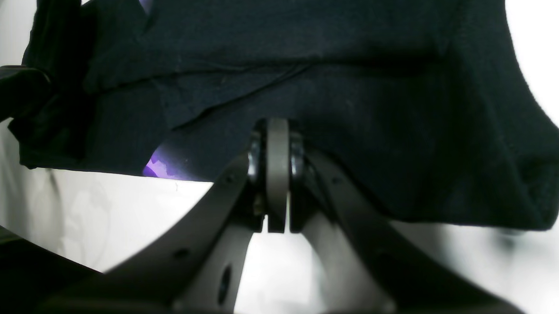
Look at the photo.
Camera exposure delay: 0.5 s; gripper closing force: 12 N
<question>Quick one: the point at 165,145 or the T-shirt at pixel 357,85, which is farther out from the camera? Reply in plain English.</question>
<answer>The point at 165,145 is more distant.</answer>
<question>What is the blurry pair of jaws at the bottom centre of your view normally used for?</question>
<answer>It is used for gripping and picking things up.</answer>
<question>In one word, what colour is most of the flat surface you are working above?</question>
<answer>White</answer>
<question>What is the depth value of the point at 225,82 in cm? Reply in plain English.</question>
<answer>Depth: 17.6 centimeters.</answer>
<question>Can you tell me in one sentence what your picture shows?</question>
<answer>A dark piece of fabric lies spread out on a white surface, with my blurry black gripper in the foreground.</answer>
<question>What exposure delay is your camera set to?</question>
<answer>0.5 s</answer>
